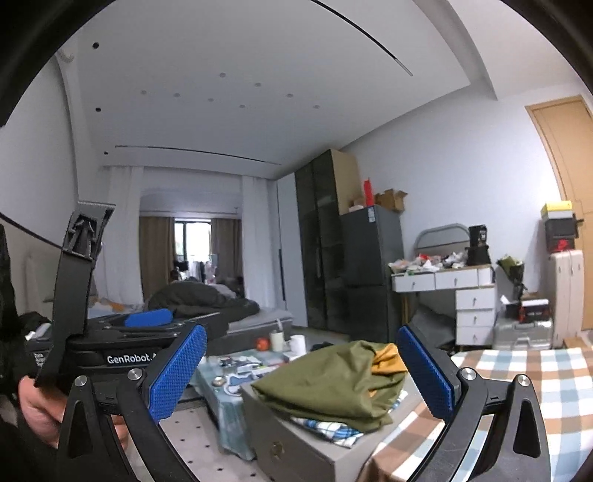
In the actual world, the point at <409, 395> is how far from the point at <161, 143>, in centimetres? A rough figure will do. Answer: 296 centimetres
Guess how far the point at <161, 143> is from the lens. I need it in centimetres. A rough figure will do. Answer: 204 centimetres
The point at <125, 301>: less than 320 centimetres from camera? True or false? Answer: true
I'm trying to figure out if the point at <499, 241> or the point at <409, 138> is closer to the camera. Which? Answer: the point at <499, 241>
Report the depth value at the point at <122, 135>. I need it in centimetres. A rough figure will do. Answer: 168 centimetres
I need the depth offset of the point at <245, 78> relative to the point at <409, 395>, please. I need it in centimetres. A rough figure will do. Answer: 102 centimetres
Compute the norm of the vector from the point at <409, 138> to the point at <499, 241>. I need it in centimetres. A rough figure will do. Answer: 141 centimetres
